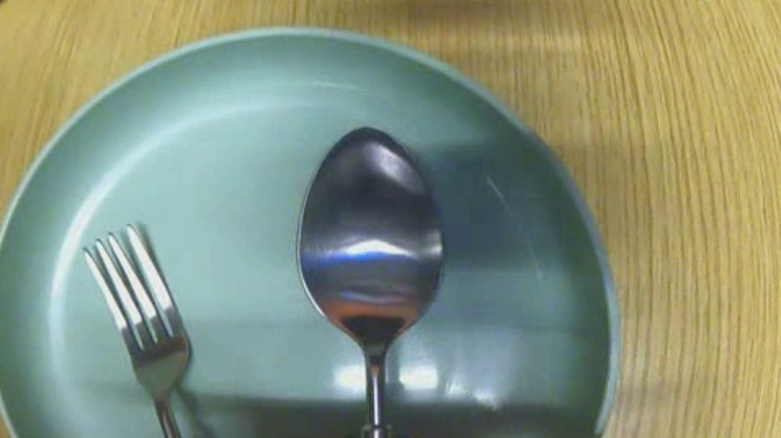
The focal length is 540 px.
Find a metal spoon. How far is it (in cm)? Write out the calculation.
Position in the image: (370, 216)
Endpoints: (316, 303), (430, 303)
Span in the image = 430 - 316 = 114 px
Actual span ≈ 3.3 cm
Distance from the camera = focal length * actual span / span in the image = 540 * 3.3 / 114 = 15.6 cm
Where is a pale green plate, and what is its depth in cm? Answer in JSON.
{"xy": [188, 156], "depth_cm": 18.6}
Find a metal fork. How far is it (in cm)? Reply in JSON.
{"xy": [129, 278], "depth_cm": 18.1}
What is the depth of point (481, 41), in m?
0.20
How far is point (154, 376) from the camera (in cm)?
17.1
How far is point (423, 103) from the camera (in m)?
0.17
